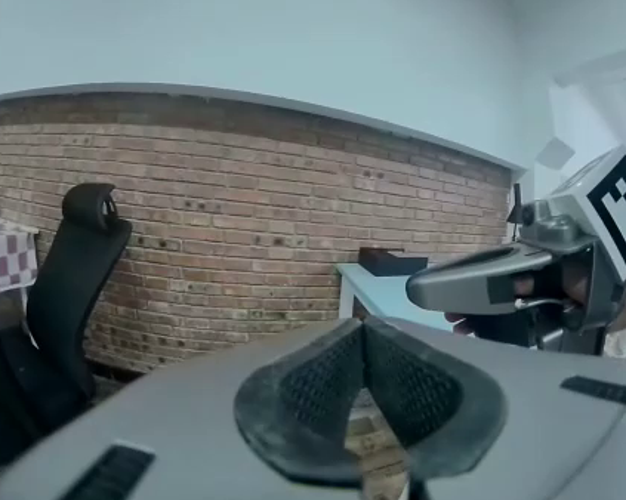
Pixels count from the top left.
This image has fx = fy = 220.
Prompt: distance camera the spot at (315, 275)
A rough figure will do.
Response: 107 centimeters

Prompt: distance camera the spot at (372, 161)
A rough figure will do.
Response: 100 centimeters

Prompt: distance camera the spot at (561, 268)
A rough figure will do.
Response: 9 centimeters

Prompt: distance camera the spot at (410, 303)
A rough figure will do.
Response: 63 centimeters

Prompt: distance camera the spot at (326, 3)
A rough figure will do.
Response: 68 centimeters

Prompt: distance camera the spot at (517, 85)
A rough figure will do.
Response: 88 centimeters

